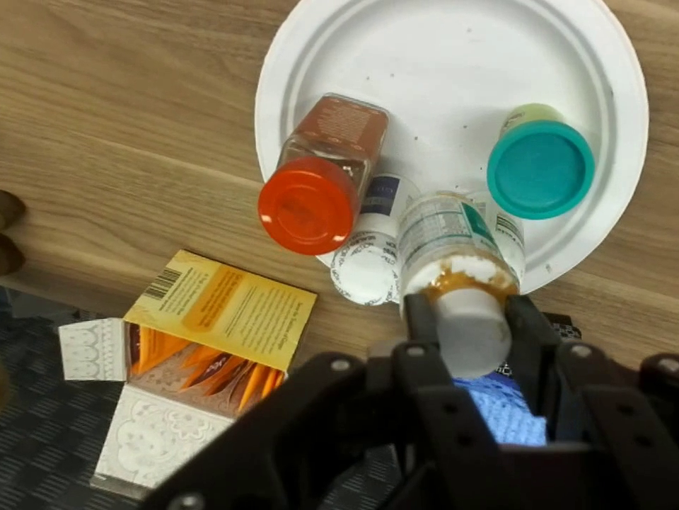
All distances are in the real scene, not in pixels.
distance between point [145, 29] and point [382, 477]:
499 mm
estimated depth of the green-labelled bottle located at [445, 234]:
188 mm
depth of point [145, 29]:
317 mm
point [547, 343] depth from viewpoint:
130 mm
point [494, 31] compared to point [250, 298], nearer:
point [494, 31]
